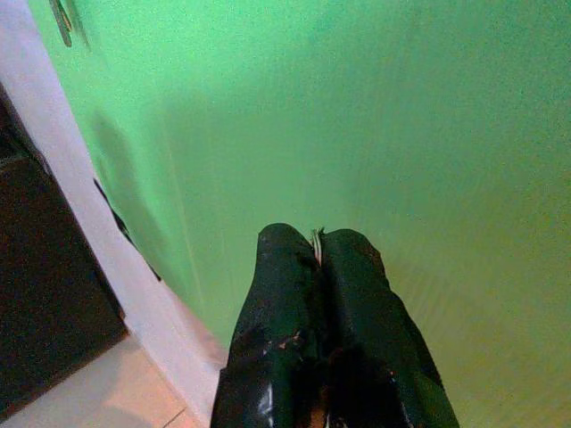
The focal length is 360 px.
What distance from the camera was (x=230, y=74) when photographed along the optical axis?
0.392ft

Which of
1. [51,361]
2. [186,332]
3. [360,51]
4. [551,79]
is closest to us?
[551,79]

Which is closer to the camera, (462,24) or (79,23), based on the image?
(462,24)

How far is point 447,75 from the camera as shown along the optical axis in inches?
2.74

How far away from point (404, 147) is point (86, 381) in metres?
1.01

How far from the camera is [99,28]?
0.593ft

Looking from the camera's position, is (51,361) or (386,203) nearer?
(386,203)

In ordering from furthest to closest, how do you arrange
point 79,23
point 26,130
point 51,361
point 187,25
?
point 51,361
point 26,130
point 79,23
point 187,25

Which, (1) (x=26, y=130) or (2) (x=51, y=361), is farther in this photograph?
(2) (x=51, y=361)

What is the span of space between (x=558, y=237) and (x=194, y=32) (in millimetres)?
120

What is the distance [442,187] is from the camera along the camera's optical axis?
0.08m

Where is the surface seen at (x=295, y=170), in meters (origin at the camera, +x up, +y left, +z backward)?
(0.013, -0.004, -0.117)

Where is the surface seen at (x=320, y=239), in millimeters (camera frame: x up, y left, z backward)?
(-8, -10, -100)

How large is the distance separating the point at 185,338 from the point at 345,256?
39.5 centimetres

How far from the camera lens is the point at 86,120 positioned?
28.1cm

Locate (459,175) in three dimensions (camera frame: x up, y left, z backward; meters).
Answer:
(0.007, -0.037, -0.077)

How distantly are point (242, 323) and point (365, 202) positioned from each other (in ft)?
0.17

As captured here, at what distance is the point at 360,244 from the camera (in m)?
0.09

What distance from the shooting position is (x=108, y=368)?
861 mm

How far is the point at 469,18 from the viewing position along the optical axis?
6.3 centimetres

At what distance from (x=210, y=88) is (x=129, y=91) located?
81 millimetres

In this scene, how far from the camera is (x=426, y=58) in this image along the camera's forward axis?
7.1 centimetres

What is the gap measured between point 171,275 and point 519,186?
28.4 centimetres
